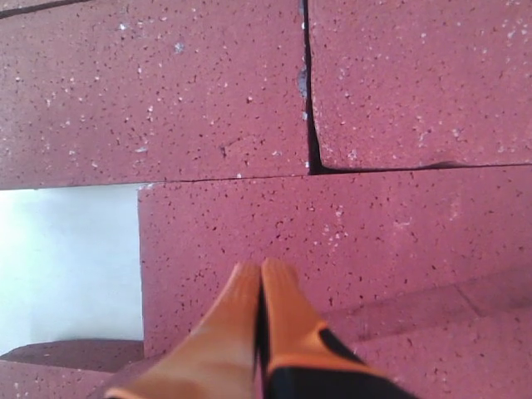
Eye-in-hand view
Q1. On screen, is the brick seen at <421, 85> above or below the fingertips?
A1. Above.

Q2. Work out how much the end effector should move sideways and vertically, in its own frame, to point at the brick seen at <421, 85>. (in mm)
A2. Right: 84 mm, up: 44 mm.

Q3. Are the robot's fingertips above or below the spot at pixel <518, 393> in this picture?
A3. Above.

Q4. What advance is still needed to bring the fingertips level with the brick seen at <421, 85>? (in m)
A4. 0.118 m.

